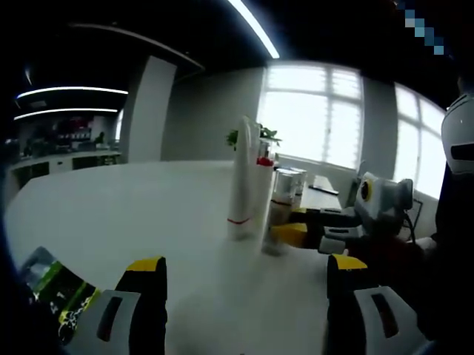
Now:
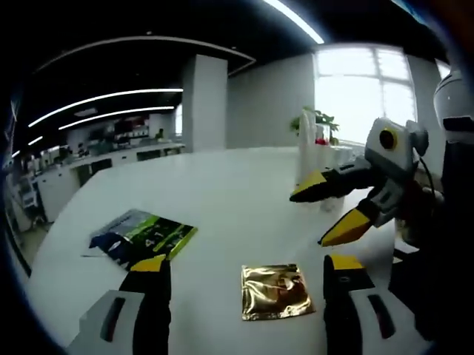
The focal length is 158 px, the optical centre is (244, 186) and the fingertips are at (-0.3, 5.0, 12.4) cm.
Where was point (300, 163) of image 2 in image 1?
[236, 183]
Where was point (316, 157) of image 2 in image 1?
[257, 179]
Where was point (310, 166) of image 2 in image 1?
[250, 188]
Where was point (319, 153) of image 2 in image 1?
[261, 174]
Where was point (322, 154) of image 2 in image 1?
[264, 175]
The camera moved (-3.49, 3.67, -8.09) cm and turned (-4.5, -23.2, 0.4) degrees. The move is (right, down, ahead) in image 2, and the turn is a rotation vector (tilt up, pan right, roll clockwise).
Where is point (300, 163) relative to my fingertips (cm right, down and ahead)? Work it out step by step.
Match in image 1: (236, 183)
Lens distortion: too large to triangulate
Depth ≈ 29.4 cm
Right of the camera ≈ 11.0 cm
Down from the camera ≈ -4.6 cm
From the fingertips = (right, down, depth) - fingertips = (11.0, -4.6, 29.4) - (-0.3, 5.0, 12.4) = (11.3, -9.6, 17.0) cm
Between the fingers? no
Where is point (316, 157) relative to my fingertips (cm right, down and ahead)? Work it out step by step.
Match in image 1: (257, 179)
Lens distortion: too large to triangulate
Depth ≈ 29.9 cm
Right of the camera ≈ 15.0 cm
Down from the camera ≈ -6.0 cm
From the fingertips = (right, down, depth) - fingertips = (15.0, -6.0, 29.9) - (-0.3, 5.0, 12.4) = (15.3, -11.0, 17.5) cm
Between the fingers? no
